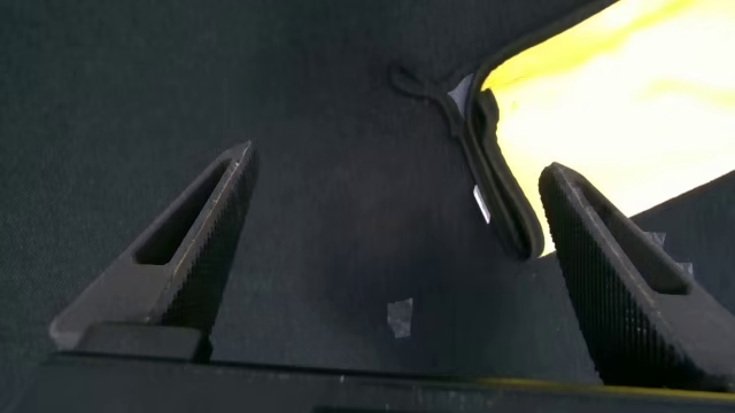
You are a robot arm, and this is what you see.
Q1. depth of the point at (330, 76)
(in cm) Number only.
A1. 24.9

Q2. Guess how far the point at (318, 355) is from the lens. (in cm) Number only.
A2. 24.6

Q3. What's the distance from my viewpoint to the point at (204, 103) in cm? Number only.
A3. 23.9

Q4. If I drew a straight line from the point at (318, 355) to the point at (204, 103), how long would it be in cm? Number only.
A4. 18.1

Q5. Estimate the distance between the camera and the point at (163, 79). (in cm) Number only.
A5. 23.6

